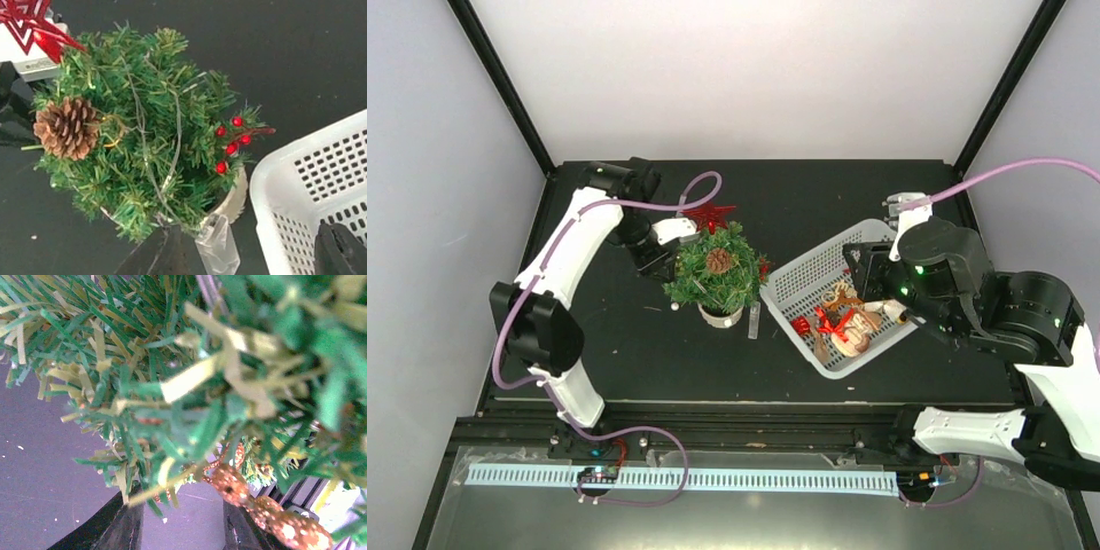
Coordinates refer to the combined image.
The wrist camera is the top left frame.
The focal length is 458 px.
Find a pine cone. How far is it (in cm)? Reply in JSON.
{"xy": [66, 126], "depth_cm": 30.5}
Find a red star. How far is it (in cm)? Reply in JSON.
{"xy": [14, 7], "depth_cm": 27.8}
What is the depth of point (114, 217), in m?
0.353
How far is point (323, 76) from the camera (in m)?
0.597
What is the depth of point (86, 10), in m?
0.826
